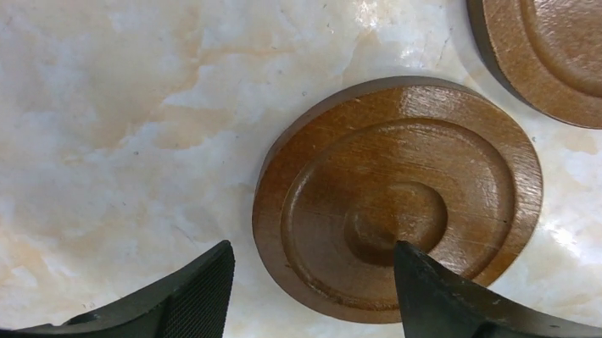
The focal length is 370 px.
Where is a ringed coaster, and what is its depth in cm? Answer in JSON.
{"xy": [404, 163], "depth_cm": 12.7}
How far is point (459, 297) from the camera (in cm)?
8.9
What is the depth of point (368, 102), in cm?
11.4
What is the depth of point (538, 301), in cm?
17.8
